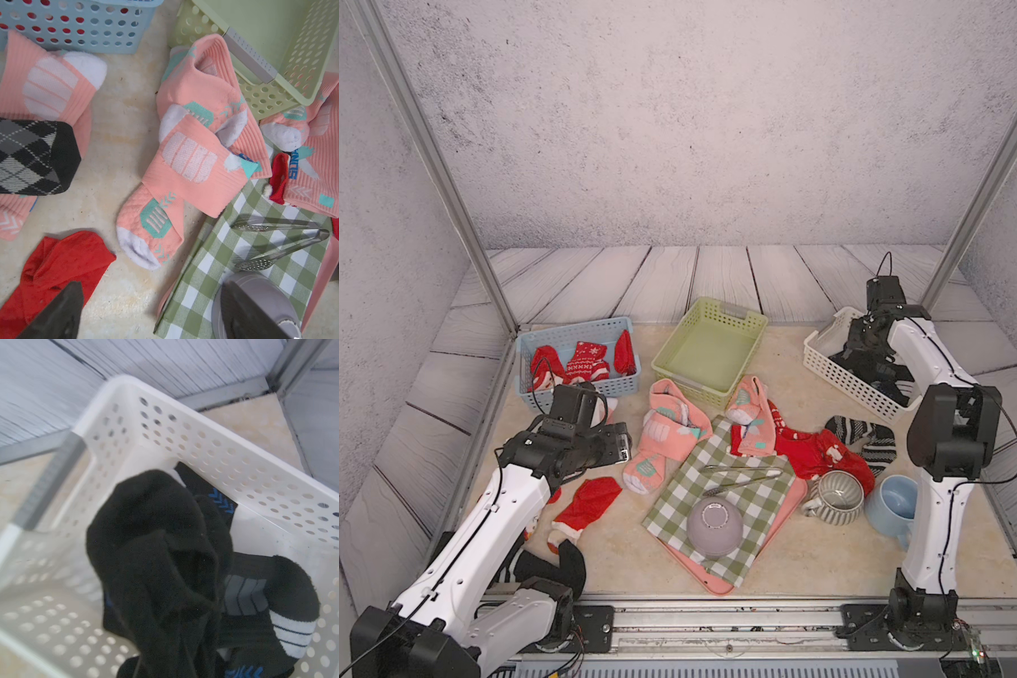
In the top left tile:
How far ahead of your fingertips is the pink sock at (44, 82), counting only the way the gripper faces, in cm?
14.8 cm.
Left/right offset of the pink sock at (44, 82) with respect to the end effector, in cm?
10.1 cm left.
